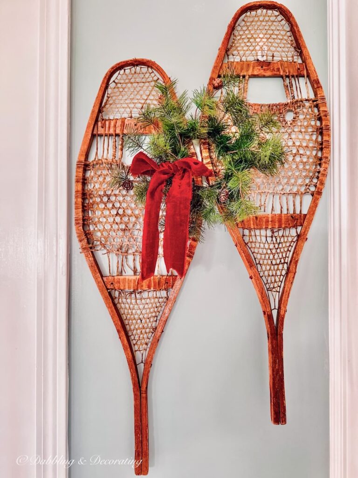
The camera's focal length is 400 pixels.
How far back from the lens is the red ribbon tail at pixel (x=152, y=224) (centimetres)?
88 cm.
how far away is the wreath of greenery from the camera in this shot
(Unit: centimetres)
94 cm, roughly.
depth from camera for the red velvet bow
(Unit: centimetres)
About 87 cm from the camera.
